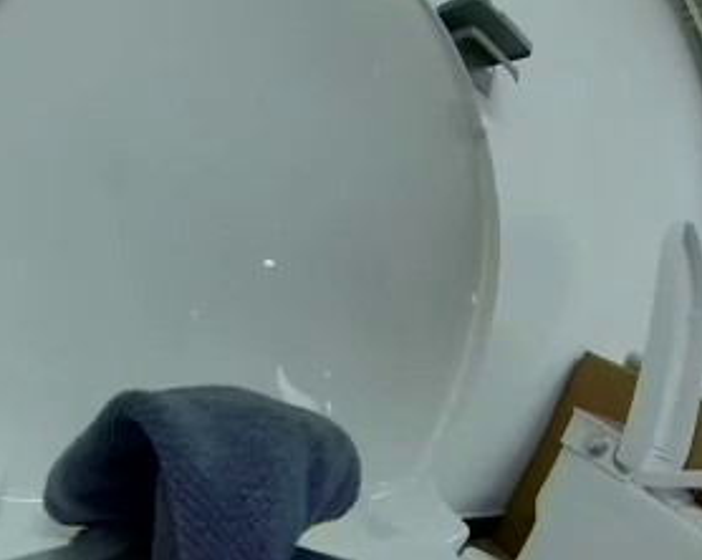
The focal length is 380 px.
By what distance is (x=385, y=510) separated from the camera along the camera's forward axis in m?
0.21

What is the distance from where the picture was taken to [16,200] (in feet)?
0.38

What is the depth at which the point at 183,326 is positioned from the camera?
161 millimetres

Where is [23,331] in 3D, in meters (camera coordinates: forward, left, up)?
(0.114, 0.129, -0.017)

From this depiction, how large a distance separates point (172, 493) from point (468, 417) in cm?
93.9

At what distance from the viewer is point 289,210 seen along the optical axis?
0.20 metres

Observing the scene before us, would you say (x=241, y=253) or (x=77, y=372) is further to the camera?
(x=241, y=253)

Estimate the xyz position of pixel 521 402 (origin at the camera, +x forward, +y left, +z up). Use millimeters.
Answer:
(1044, -473, -307)

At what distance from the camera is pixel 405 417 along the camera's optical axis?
0.790ft

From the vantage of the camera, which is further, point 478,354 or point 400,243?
point 478,354

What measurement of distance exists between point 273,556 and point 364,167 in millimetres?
208

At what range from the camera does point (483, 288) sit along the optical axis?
0.29 m

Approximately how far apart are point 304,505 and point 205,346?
0.10 metres

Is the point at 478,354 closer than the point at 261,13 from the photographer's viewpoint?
No

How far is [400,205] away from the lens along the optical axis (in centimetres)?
24.9

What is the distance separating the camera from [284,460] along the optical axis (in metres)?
0.08

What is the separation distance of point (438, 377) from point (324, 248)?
0.385ft

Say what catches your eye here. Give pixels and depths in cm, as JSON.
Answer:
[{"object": "cloth", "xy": [218, 472], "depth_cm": 7.0}]
